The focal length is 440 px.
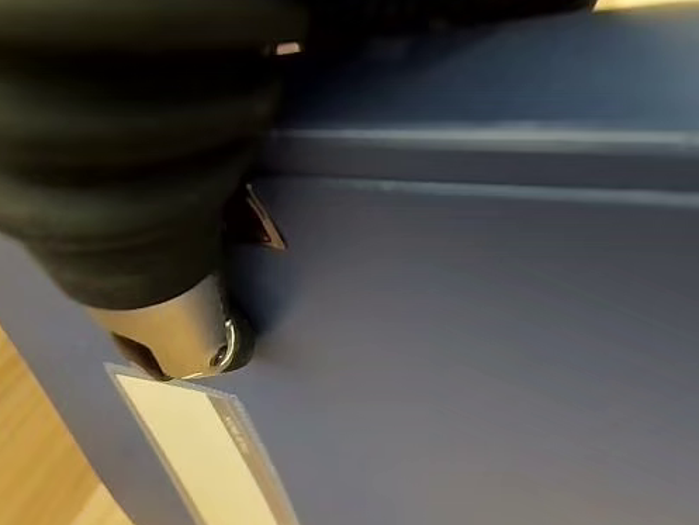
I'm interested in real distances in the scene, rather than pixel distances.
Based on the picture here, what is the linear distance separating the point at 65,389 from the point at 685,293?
17.5 cm

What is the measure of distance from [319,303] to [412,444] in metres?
0.043

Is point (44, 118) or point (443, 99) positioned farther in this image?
point (443, 99)

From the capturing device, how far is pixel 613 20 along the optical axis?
0.239 feet

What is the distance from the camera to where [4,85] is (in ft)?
0.163

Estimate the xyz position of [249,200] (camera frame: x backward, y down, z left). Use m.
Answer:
(-0.080, -0.011, 0.018)

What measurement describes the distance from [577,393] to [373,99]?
0.209 feet

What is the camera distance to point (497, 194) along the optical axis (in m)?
0.070

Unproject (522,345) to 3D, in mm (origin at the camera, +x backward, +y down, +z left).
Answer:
(-81, 15, -30)

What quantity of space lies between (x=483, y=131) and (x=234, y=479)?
132 millimetres

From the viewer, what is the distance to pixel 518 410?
0.294 feet

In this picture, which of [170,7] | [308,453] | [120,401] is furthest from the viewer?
[120,401]

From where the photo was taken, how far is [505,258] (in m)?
0.075

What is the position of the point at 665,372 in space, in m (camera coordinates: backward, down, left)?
(-0.076, 0.018, -0.052)

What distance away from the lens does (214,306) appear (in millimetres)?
84

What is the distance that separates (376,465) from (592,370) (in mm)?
60

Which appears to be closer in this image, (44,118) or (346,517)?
(44,118)

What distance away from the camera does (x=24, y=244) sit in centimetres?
6.8

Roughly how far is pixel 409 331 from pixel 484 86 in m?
0.045

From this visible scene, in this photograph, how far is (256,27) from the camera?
0.196 ft

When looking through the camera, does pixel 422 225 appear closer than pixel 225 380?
Yes

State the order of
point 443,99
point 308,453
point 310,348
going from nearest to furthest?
point 443,99 < point 310,348 < point 308,453

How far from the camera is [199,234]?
7.1 cm
